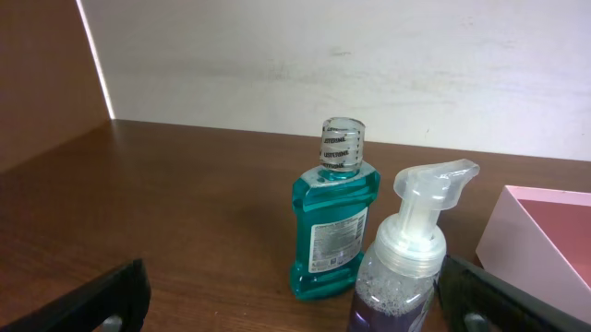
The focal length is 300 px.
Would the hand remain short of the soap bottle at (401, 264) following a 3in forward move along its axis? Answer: No.
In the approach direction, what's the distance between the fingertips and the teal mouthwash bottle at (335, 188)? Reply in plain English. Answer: The axial distance from the jaws to the teal mouthwash bottle at (335, 188) is 4.9in.
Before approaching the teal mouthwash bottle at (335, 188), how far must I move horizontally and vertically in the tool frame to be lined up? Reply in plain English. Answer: In the end effector's frame, pointing the fingers straight at the teal mouthwash bottle at (335, 188) calls for a shift of 1.2in to the right and 1.6in down.
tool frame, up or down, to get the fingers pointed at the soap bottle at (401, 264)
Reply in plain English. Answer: To aim directly at the soap bottle at (401, 264), the end effector must shift, in its own frame, down.
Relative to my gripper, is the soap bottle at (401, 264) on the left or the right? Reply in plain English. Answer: Relative to my fingers, the soap bottle at (401, 264) is on my right.
